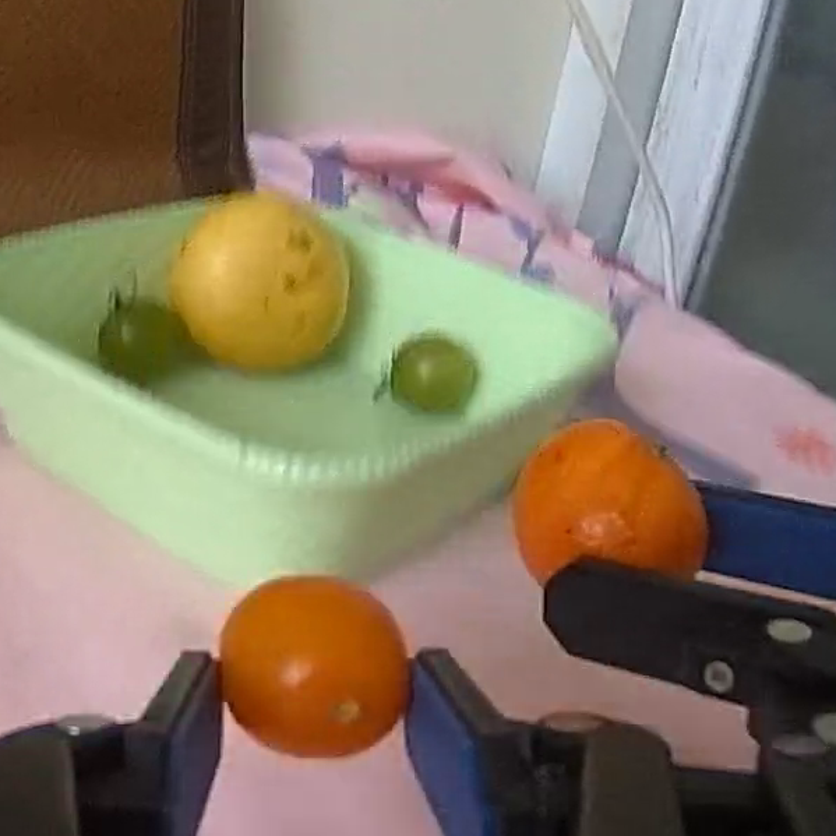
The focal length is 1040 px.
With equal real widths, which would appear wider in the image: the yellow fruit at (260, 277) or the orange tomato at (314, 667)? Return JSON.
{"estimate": "the orange tomato"}
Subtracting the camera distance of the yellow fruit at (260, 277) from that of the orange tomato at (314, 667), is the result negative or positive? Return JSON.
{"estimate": "negative"}
